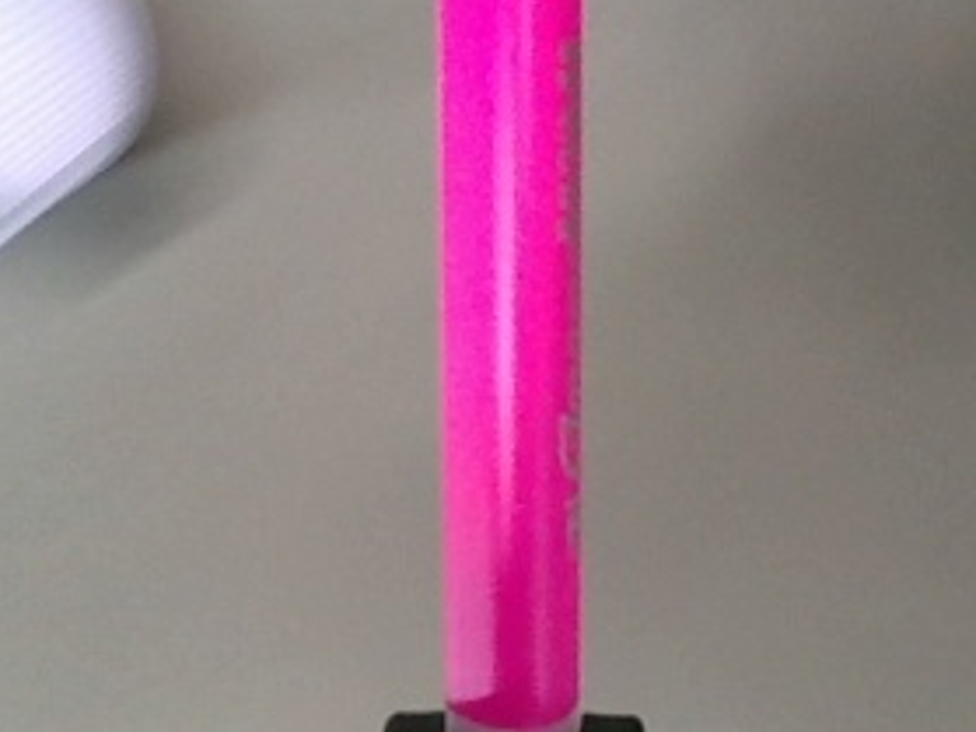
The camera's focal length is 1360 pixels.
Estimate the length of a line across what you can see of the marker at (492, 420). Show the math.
Real span ≈ 1.4 cm
Opposite edges: (446, 420), (578, 420)
Span in pixels = 578 - 446 = 132 px
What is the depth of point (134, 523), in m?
0.39
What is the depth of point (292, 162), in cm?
31.0
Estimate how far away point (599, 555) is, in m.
0.35
